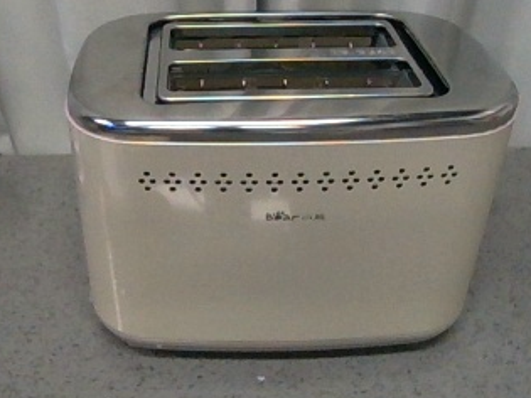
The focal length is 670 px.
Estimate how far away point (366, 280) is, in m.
0.393
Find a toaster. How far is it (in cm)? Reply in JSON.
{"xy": [289, 172], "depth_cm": 34.7}
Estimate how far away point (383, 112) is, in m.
0.341
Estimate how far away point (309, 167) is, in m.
0.346
